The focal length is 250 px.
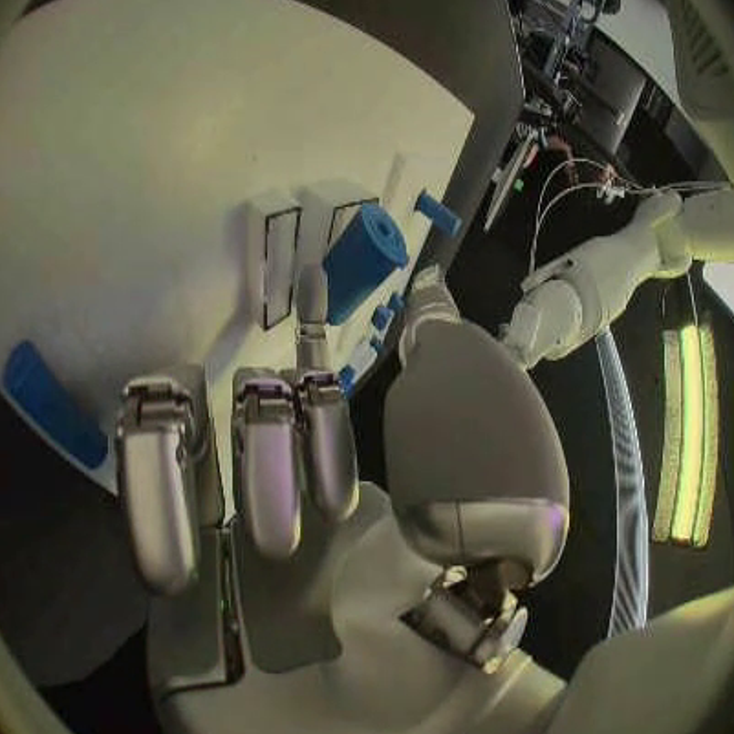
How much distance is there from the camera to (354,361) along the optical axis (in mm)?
358

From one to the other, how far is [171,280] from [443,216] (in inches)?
8.22

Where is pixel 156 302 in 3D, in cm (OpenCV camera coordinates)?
(-8.2, -1.8, 7.3)

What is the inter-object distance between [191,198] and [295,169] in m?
0.05

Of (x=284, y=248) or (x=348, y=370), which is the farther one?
(x=348, y=370)

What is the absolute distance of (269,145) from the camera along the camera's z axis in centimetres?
7.7

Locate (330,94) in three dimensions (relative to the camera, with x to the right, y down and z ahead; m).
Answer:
(-0.015, -0.096, 0.081)

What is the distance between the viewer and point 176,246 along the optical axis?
6.9 cm

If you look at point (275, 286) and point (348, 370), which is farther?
point (348, 370)

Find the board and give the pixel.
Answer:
[143, 178]

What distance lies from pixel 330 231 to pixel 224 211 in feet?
0.17

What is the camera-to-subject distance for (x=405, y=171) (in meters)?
0.17

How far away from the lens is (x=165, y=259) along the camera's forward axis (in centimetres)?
6.8

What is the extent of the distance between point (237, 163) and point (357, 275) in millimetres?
73

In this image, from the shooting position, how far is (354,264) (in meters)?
0.12

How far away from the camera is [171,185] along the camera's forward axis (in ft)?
0.18

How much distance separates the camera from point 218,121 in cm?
5.5

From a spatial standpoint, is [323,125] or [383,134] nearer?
[323,125]
